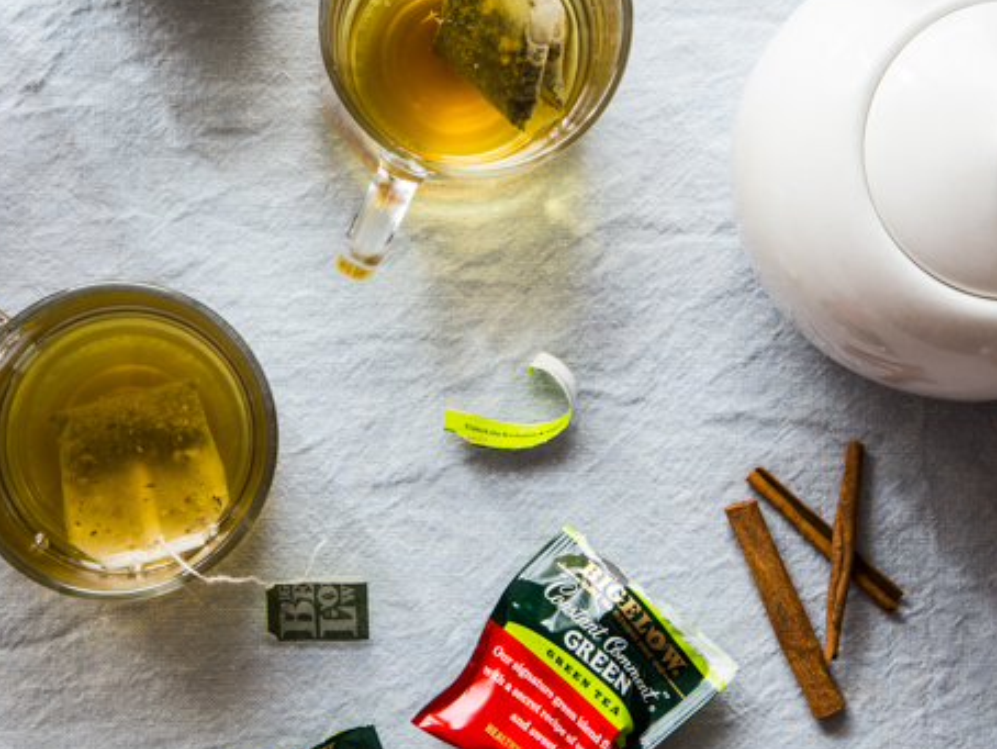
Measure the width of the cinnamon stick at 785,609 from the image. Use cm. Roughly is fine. about 1 cm
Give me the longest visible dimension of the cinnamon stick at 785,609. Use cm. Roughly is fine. about 7 cm
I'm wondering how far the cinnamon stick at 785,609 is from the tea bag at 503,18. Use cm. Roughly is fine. about 19 cm
